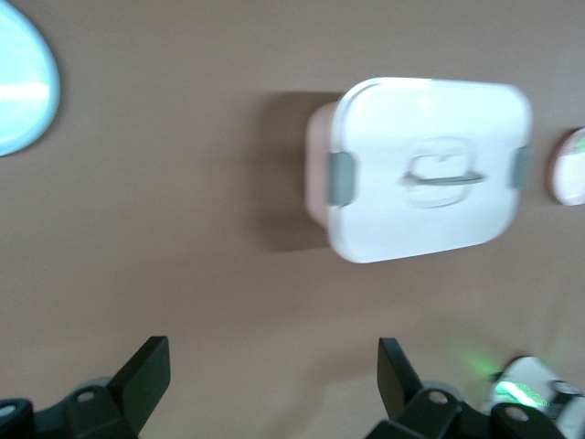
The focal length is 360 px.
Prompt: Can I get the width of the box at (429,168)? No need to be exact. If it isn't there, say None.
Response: ~24 cm

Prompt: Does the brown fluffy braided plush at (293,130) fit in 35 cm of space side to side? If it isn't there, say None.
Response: None

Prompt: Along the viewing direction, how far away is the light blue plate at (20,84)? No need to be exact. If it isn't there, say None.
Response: ~41 cm

